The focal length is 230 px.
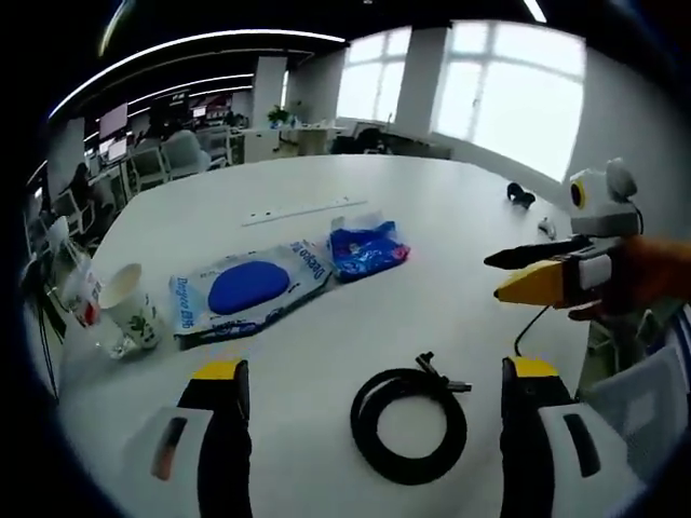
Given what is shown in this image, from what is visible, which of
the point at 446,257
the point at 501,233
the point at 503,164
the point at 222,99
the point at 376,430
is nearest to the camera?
the point at 376,430

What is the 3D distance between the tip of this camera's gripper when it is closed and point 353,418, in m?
0.083

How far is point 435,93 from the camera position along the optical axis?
7.125 feet

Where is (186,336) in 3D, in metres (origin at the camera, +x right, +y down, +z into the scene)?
(-0.207, 0.080, 0.190)

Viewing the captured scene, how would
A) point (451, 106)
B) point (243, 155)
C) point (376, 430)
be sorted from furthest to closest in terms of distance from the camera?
1. point (243, 155)
2. point (451, 106)
3. point (376, 430)

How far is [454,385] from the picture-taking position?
18.1cm

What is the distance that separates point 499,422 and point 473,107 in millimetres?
2879

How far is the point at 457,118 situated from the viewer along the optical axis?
7.134 feet

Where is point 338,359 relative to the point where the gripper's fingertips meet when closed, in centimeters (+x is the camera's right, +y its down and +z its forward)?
(-2.7, 4.3, 8.9)

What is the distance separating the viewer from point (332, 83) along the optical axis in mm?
3596

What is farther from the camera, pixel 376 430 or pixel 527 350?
pixel 527 350

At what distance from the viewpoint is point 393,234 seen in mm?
378

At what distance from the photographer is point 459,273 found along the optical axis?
361 millimetres

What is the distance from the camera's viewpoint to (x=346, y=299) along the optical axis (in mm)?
283

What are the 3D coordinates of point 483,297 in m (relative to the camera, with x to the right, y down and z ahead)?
(0.177, 0.048, 0.318)

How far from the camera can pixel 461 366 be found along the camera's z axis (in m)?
0.220

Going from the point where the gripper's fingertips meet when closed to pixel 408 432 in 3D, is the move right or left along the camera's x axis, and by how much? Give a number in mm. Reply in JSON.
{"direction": "right", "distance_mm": 38}

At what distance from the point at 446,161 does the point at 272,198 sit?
1.345m

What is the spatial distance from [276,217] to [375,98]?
145.59 inches

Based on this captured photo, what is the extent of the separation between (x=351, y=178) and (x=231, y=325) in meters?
0.611

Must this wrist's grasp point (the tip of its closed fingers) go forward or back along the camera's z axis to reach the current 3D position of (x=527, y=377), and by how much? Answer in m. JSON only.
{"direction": "back", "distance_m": 0.048}

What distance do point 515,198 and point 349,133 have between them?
276.9 centimetres

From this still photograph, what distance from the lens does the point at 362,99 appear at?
3224 millimetres

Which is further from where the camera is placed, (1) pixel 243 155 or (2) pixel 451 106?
(1) pixel 243 155

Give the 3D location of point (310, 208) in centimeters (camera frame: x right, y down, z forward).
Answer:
(-12.7, -12.6, 48.1)

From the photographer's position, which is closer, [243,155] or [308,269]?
[308,269]

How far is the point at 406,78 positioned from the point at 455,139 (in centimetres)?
124.1
